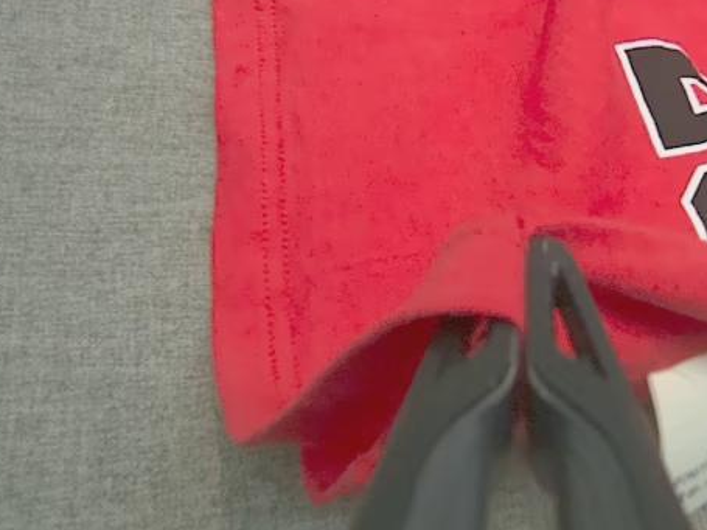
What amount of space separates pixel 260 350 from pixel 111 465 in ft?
0.123

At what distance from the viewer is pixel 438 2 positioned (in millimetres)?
252

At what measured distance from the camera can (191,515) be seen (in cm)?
16.7

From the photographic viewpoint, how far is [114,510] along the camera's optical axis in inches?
6.55

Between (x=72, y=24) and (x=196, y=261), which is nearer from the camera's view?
(x=196, y=261)

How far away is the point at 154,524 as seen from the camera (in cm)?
16.6

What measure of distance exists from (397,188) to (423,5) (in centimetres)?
7.9

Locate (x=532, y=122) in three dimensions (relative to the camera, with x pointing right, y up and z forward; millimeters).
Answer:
(55, 44, 227)

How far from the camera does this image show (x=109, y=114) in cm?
21.3

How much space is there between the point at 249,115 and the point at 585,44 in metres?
0.109

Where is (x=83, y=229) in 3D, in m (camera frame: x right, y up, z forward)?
(-0.063, 0.009, 0.195)

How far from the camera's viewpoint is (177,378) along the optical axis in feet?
0.590

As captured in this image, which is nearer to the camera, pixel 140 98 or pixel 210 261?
pixel 210 261

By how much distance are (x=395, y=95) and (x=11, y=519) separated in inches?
5.59

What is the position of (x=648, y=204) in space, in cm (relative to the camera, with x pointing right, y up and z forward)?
(8.9, 1.8, 21.8)

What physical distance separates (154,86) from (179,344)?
78 millimetres

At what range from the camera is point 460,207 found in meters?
0.207

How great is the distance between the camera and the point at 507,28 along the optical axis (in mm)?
251

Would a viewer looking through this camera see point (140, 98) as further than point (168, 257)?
Yes

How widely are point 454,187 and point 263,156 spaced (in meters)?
0.052

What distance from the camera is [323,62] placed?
22.9cm
